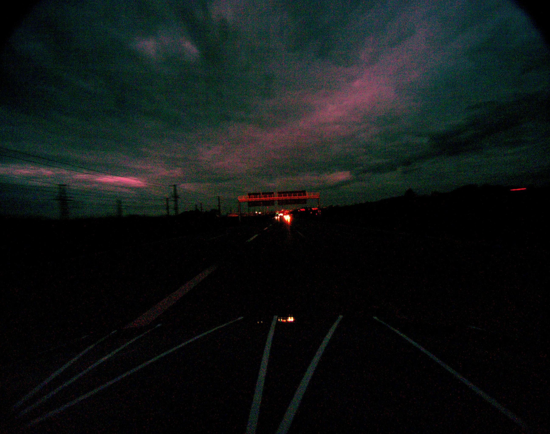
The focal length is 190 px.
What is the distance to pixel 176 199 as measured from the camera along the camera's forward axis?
57.3 metres

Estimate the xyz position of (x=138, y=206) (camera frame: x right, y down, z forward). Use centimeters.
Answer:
(-3845, -342, 5394)

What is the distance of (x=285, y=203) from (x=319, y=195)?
10923 mm

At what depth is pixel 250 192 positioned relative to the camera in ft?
199

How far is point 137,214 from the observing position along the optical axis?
21.2m

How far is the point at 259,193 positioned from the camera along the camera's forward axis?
6049 centimetres

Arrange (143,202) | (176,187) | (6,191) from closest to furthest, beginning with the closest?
(6,191), (143,202), (176,187)

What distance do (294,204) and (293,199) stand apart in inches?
74.0

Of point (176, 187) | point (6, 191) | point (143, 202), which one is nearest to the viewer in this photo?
point (6, 191)

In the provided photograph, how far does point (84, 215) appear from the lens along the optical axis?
1758 cm

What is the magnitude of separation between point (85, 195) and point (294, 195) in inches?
1832

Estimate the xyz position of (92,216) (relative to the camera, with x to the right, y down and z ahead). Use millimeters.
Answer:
(-15322, -261, 16117)

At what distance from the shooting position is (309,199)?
196 feet

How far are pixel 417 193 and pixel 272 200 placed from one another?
43.3 m

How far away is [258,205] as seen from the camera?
199 ft

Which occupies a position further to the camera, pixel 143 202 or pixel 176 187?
pixel 176 187

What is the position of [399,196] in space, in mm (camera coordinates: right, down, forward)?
(49856, -9126, 78161)

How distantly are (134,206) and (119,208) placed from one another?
13.2ft

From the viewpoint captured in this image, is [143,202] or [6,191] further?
[143,202]

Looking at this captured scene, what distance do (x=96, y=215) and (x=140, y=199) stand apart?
30.2 m

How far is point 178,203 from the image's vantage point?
190ft

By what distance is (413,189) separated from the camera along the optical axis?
71.1 meters
